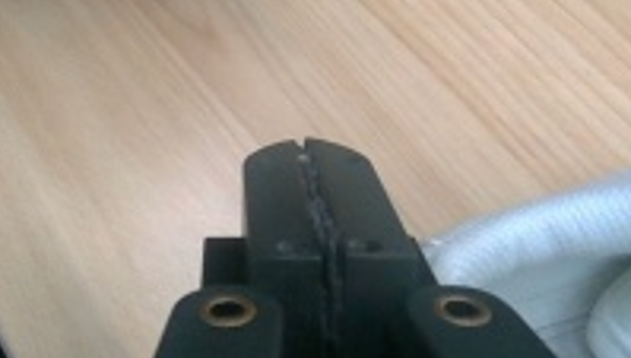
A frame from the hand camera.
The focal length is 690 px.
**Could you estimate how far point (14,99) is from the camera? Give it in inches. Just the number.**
7.8

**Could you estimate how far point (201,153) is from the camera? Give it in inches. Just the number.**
8.0

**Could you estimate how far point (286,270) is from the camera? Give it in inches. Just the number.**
3.2

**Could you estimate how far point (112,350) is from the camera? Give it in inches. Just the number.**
6.8

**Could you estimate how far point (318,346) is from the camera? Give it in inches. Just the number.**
3.2

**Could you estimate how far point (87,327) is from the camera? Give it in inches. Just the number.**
6.8

